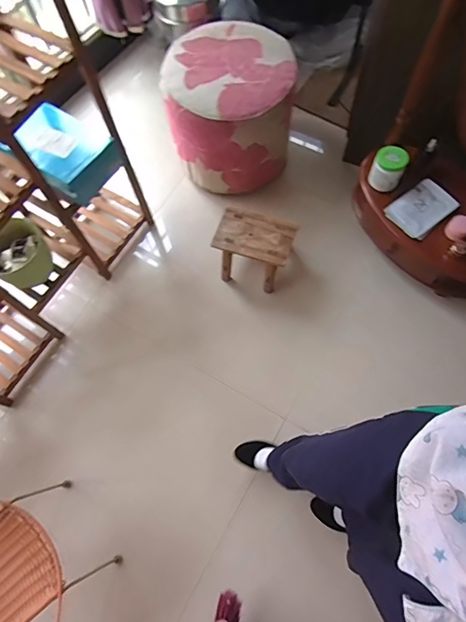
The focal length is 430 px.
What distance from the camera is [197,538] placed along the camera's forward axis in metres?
1.360

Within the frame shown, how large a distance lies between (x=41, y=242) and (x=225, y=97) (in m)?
0.707

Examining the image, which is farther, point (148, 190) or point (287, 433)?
point (148, 190)

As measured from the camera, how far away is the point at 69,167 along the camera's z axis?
3.822 feet

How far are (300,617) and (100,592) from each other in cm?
59.4

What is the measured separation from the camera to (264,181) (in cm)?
157.0

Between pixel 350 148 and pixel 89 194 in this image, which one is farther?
pixel 350 148

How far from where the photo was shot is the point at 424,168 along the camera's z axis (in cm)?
142.1

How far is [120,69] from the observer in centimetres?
186.3

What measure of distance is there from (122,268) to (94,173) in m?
0.421

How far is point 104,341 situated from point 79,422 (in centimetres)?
27.6

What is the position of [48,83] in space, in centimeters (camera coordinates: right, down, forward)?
(-42.0, -51.7, 97.0)

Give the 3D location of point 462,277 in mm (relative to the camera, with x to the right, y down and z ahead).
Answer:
(728, -106, 1356)

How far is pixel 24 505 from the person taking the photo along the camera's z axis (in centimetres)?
117.4

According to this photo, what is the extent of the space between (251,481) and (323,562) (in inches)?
13.08

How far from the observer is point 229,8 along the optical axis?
1.602 meters

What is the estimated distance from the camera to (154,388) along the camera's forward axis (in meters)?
1.467

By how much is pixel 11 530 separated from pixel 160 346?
655 mm

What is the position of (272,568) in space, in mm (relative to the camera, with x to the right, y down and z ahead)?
(127, 821, 1358)

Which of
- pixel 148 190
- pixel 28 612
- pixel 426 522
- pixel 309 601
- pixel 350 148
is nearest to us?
pixel 426 522

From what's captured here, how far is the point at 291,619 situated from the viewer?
4.171 ft

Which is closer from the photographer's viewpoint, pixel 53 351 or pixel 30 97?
pixel 30 97

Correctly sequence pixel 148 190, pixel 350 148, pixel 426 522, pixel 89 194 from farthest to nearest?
1. pixel 148 190
2. pixel 350 148
3. pixel 89 194
4. pixel 426 522
